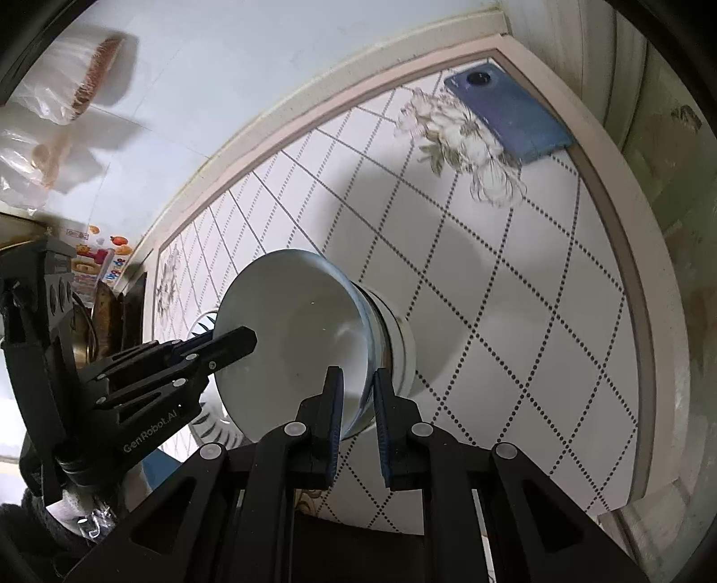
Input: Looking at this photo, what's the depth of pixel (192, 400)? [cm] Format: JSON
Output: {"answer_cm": 10.6}
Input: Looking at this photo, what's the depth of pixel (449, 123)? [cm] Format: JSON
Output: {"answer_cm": 22.8}
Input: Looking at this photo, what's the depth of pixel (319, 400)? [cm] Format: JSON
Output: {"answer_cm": 9.4}
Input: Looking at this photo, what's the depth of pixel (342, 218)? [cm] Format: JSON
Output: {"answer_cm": 27.7}
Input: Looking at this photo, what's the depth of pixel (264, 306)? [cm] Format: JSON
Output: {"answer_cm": 16.7}
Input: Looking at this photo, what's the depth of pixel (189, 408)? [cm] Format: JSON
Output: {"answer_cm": 10.3}
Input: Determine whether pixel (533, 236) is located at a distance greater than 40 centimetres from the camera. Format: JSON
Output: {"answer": false}
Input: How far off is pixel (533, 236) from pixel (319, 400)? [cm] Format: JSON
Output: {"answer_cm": 19.5}
